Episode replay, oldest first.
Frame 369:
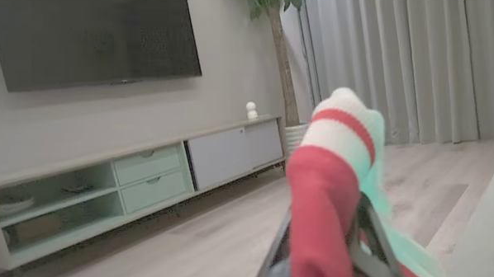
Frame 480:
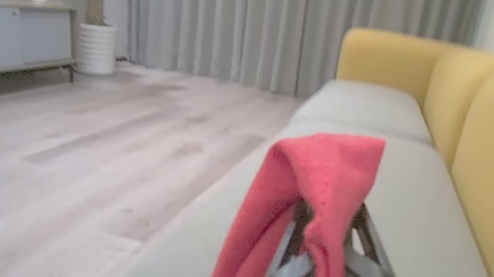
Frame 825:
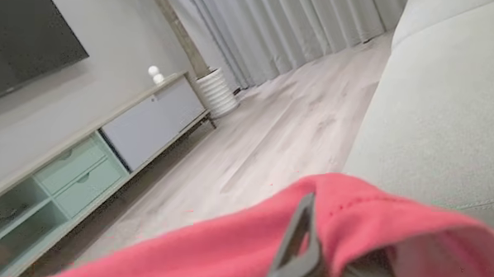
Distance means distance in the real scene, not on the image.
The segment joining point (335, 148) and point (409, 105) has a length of 0.98 metres.
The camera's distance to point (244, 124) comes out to 3.02 metres.
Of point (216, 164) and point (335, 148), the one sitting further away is point (216, 164).
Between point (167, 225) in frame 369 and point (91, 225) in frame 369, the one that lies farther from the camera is point (167, 225) in frame 369.
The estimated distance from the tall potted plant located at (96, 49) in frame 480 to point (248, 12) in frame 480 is 1.22 metres.
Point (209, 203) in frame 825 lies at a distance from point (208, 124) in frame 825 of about 1.66 metres.
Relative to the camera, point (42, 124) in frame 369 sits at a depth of 2.32 metres.
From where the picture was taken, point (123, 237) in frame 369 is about 2.47 metres away.
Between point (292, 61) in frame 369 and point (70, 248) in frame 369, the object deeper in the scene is point (292, 61) in frame 369.
